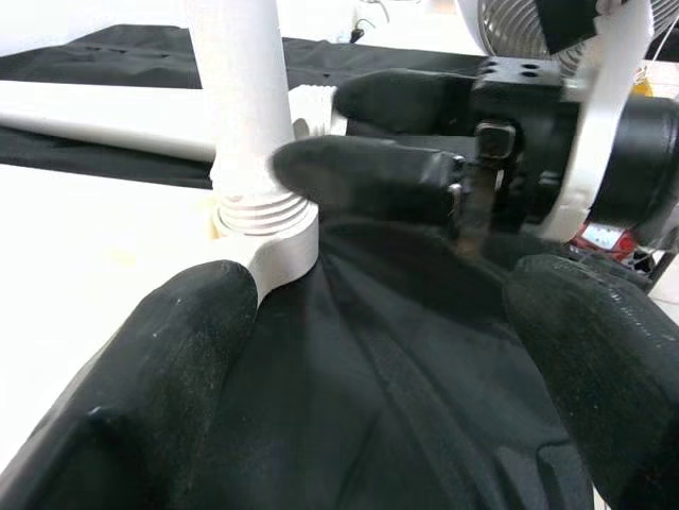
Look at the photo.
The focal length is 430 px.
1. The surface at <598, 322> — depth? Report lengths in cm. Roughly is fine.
Roughly 7 centimetres.
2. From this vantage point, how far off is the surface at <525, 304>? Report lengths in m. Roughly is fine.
Roughly 0.09 metres.
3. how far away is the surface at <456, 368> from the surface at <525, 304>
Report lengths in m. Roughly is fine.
Roughly 0.09 metres.
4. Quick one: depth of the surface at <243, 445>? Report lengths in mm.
Roughly 148 millimetres.
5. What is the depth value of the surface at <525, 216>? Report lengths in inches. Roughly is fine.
Roughly 6 inches.
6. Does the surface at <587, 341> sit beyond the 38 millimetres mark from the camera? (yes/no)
Yes.
